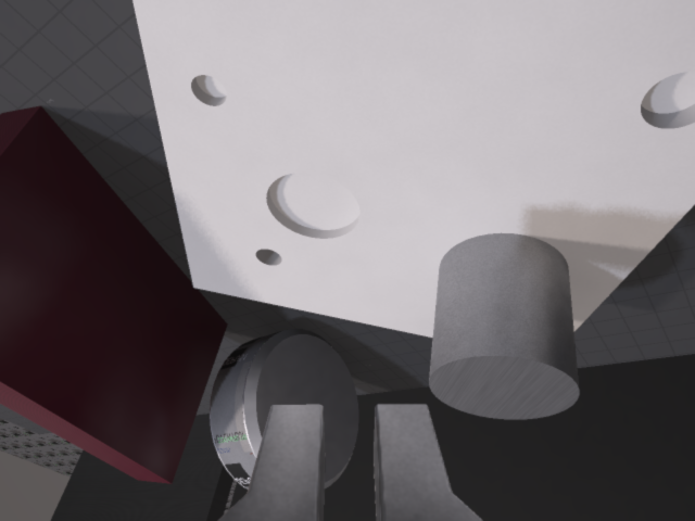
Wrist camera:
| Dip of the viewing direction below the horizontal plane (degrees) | 36 |
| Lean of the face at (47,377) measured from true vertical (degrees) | 0 |
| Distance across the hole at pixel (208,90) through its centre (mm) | 10 |
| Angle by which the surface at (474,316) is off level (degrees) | 90 |
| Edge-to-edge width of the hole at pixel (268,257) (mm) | 10 |
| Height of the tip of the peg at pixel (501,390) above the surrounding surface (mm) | 42 |
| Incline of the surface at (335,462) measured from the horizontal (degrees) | 90 |
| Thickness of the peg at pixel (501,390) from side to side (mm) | 42 |
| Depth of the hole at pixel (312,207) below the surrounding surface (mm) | 4 |
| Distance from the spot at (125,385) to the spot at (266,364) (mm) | 66 |
